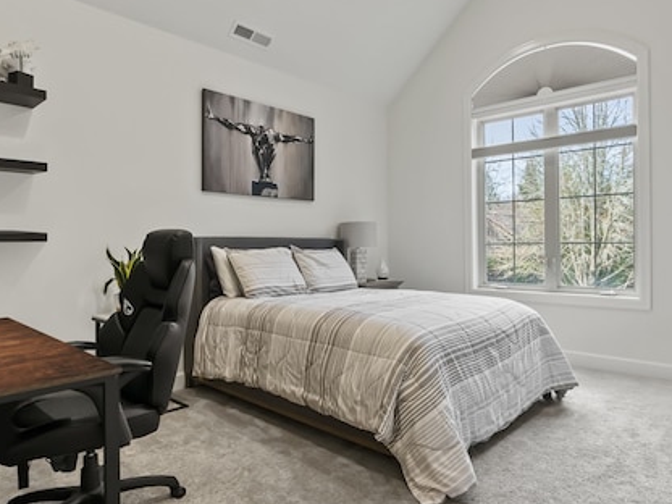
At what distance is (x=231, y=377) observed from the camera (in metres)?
3.17

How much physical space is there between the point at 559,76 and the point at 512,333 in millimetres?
2694

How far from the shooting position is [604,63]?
407 cm

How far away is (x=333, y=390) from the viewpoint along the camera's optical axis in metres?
2.50

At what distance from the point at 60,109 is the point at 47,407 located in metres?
2.12

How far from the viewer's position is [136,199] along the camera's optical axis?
3.47 metres

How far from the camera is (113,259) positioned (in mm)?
3287

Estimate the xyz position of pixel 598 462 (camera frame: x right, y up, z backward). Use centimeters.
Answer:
(125, -100, -235)

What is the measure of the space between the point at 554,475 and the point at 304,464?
1.14 m

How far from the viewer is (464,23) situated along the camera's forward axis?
15.8ft

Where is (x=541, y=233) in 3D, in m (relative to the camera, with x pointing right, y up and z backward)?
(1.90, 0.17, -4.53)

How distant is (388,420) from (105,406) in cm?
123

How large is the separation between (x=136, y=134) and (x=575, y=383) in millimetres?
3389

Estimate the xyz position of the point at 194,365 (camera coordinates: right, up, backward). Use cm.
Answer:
(-99, -80, -351)

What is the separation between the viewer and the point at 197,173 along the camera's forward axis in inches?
151

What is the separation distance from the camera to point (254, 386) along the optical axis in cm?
304

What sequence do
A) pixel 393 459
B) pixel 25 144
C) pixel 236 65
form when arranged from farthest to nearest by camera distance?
pixel 236 65 → pixel 25 144 → pixel 393 459

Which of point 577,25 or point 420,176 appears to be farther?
point 420,176

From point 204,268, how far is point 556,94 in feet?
10.9

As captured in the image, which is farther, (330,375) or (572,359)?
(572,359)

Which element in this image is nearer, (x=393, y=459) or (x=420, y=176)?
(x=393, y=459)

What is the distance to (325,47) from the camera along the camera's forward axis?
441 cm

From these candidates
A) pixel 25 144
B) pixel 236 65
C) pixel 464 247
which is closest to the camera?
pixel 25 144
